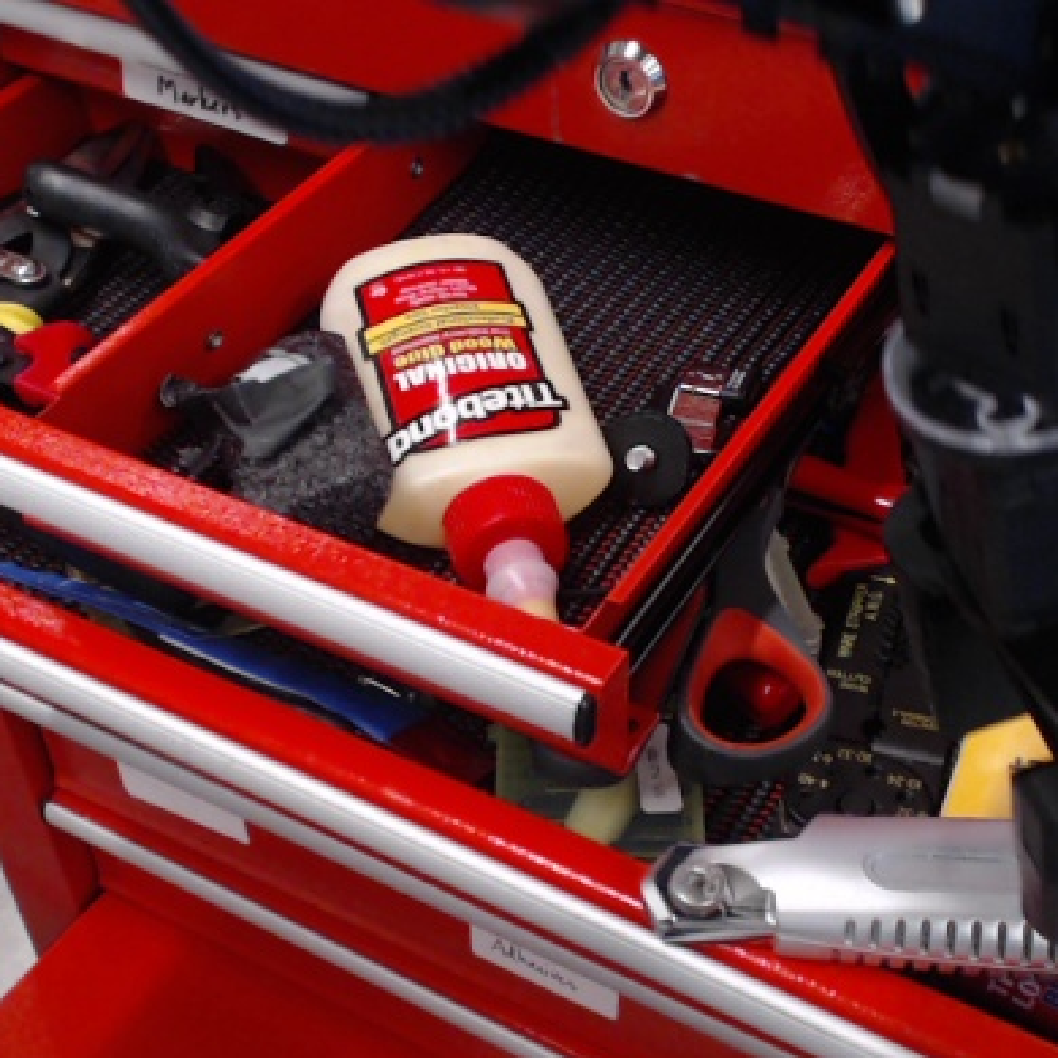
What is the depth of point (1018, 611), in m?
0.254
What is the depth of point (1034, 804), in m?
0.258
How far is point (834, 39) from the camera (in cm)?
20.9
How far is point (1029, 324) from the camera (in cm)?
21.4
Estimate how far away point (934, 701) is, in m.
0.331
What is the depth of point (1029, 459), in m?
0.225
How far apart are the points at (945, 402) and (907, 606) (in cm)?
8.7
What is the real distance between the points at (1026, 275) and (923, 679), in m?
0.132
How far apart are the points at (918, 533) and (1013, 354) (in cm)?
8.2
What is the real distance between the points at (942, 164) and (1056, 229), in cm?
1.8
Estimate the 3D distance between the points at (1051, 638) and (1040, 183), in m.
0.079
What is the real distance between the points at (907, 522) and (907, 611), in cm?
2.2
